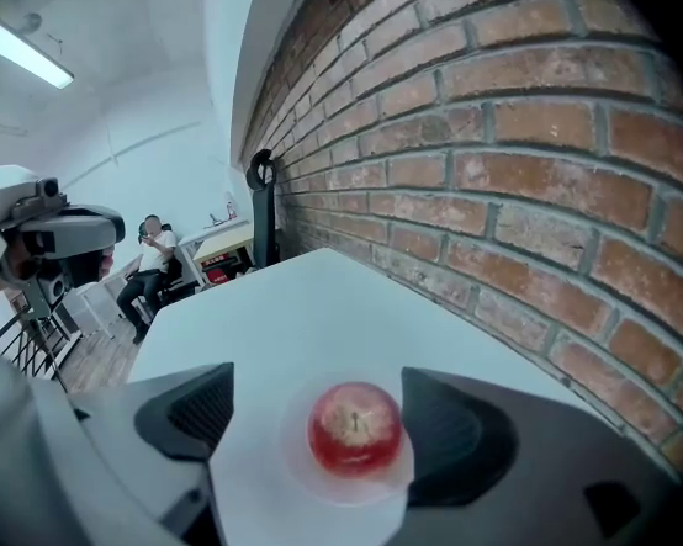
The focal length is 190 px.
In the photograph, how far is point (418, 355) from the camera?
238 millimetres

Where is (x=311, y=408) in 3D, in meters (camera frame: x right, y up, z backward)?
(-0.032, -0.158, -0.184)

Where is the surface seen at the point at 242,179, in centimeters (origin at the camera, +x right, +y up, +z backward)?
(-118.0, 116.2, -195.3)

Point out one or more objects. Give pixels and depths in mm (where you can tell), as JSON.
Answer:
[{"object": "brick wall", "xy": [523, 150]}, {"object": "red apple", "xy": [356, 429], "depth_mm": 106}, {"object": "small translucent plate", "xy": [301, 472]}]

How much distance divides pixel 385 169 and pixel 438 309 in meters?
0.27

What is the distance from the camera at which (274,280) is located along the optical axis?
47.9 centimetres

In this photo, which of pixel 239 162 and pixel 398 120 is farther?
pixel 239 162

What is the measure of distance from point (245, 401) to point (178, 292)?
7.604 feet

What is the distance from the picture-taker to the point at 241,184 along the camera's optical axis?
1.96 m

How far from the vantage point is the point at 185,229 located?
5.720 feet

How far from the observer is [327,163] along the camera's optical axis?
46.3cm

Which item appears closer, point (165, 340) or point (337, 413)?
point (337, 413)

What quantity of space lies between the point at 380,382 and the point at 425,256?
21.6 cm

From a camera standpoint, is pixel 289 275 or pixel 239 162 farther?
pixel 239 162

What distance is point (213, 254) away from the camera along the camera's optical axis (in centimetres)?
95.2

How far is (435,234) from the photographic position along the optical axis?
0.28 metres

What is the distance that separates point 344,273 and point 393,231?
0.17 metres

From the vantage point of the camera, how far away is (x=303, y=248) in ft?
2.93
